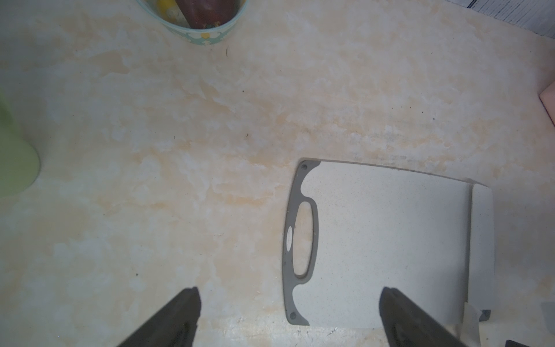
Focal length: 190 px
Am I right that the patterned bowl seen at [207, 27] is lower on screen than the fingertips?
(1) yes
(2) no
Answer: 2
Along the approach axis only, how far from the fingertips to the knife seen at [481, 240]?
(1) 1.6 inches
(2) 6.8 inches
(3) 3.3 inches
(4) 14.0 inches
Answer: 2
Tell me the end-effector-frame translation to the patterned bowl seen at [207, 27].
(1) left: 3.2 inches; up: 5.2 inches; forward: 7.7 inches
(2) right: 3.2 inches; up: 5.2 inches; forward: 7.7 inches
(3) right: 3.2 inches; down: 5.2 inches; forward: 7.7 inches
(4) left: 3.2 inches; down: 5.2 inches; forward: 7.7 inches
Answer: 1
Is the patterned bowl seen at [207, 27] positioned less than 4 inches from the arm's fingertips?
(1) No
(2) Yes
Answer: 1
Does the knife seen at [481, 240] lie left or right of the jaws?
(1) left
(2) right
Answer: 2
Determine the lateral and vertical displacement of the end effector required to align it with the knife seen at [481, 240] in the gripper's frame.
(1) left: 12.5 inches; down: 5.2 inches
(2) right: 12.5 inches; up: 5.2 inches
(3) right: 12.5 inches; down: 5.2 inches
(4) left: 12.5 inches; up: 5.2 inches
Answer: 3
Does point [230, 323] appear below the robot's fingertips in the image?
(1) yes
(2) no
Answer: 1
